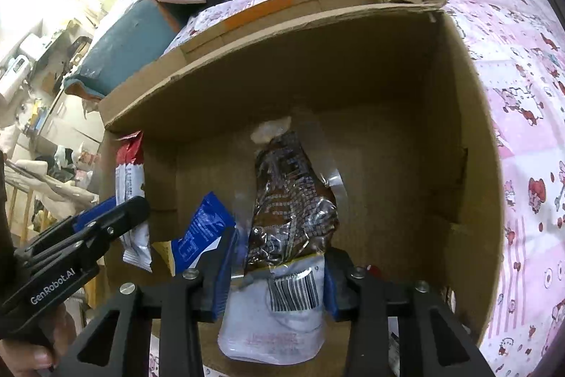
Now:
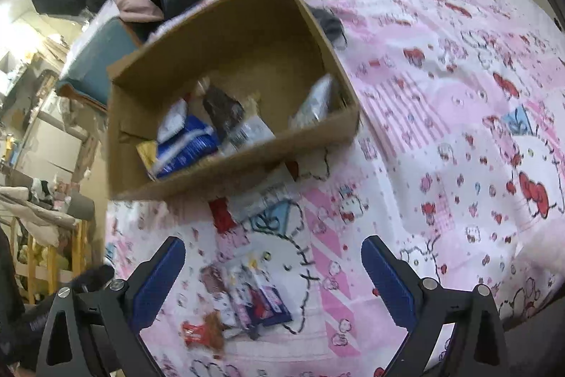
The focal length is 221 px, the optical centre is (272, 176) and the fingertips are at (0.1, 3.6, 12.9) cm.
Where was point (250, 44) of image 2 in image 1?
[341, 92]
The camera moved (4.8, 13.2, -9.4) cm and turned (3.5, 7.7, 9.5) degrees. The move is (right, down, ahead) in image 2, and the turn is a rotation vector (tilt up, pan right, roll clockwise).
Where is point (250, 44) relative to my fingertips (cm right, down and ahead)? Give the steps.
Same point in image 1: (341, 92)
Lens distortion: too large to triangulate
Depth by eye ~ 26.9 cm
Right of the camera ~ -3.1 cm
Down from the camera ~ -18.5 cm
Offset = (right, down, depth) - fingertips = (-3.1, -18.5, 26.9) - (0.1, 3.6, 12.9) = (-3.2, -22.1, 14.0) cm
Between the fingers? no
